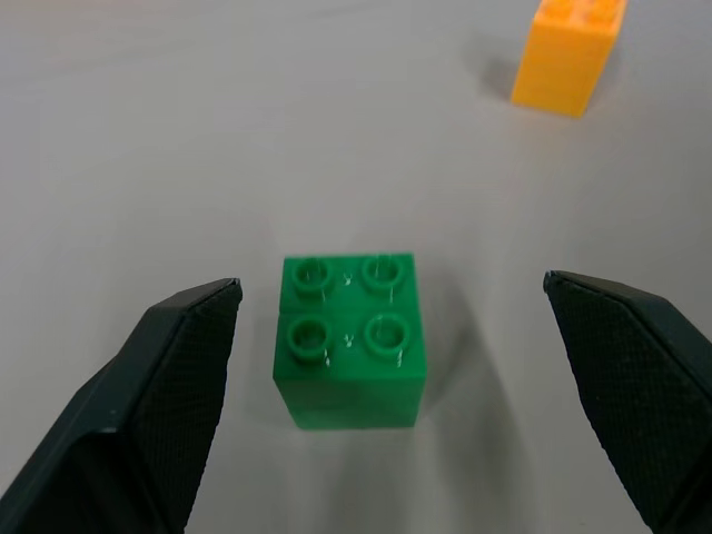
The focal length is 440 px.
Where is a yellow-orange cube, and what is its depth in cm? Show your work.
Location: (566, 57)
Endpoints: (527, 40), (606, 62)
Size in the image = sqrt((606 - 527)^2 + (62 - 40)^2) = 82 px
Real size: about 3.2 cm
Distance = focal length * real size / size in the image = 440 * 3.2 / 82 = 17.2 cm
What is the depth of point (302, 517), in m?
0.106
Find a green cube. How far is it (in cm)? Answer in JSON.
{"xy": [350, 339], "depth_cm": 9.9}
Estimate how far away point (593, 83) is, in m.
0.175
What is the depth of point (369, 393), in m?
0.100
